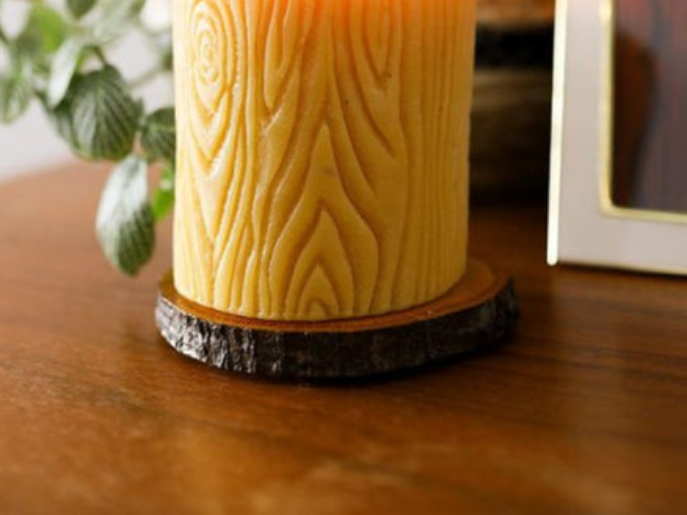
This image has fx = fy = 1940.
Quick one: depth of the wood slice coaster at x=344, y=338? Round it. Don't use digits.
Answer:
Forty-nine centimetres
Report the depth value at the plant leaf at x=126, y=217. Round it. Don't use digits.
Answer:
Fifty-four centimetres
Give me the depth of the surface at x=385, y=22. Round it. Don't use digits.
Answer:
Forty-nine centimetres
